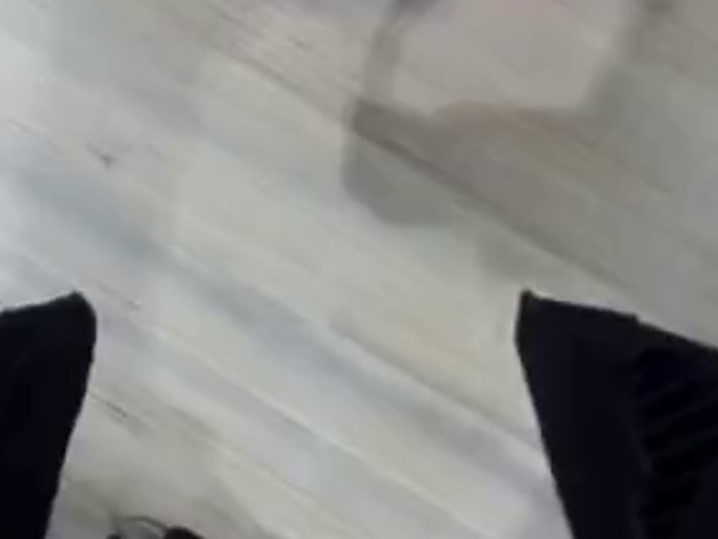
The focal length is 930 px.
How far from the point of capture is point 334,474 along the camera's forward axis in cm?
47.8

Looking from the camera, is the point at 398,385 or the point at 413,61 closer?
the point at 413,61

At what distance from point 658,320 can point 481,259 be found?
0.082 m

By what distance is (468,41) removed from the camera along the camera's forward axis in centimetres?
38.9

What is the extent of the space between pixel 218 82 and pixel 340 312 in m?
0.122

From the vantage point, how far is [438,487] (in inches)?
18.53

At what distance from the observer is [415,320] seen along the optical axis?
17.30 inches

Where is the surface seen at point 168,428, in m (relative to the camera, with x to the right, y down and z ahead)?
(-0.102, 0.085, 0.487)

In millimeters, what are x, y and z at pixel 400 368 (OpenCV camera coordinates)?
(20, 48, 450)

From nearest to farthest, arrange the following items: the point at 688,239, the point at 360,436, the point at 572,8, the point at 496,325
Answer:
1. the point at 572,8
2. the point at 688,239
3. the point at 496,325
4. the point at 360,436

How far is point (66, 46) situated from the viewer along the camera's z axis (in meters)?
0.420

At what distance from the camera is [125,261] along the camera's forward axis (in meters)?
0.455

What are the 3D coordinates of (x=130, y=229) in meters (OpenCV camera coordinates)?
(-0.113, -0.020, 0.448)

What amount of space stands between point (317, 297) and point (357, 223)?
0.043 m

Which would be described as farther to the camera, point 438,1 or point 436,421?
point 436,421

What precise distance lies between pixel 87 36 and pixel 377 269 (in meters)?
0.172

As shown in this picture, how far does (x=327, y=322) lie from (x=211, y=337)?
62 mm

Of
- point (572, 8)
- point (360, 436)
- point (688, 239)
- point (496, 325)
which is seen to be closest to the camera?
point (572, 8)

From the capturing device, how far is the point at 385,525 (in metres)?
0.485

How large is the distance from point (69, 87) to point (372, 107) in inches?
5.68

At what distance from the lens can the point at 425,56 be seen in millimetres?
394

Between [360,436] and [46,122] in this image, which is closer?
[46,122]

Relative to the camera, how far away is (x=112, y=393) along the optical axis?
0.486m
